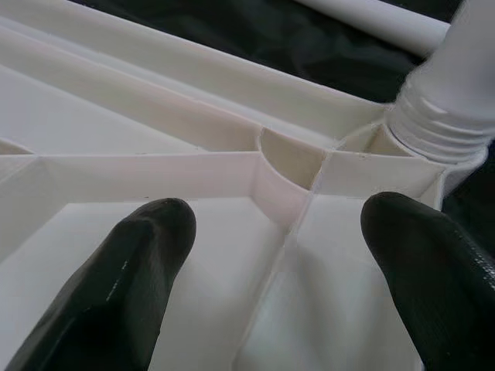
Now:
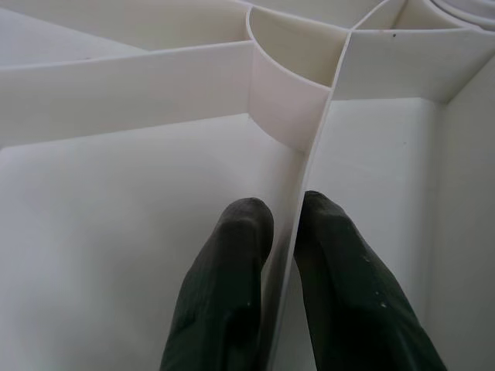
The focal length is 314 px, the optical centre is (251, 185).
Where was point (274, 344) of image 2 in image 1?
on the gripper
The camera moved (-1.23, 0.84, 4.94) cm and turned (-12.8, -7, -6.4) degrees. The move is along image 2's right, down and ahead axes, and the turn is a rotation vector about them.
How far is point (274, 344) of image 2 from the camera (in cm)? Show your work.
In image 1: it moves with the camera, so can't triangulate
Depth ≈ 7.3 cm
